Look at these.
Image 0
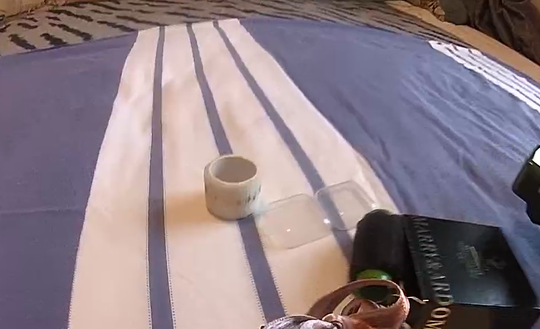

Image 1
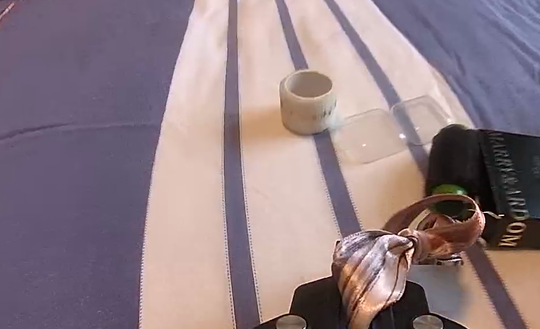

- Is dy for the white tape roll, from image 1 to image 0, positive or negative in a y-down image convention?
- Positive
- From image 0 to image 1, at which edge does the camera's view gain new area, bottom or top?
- Bottom
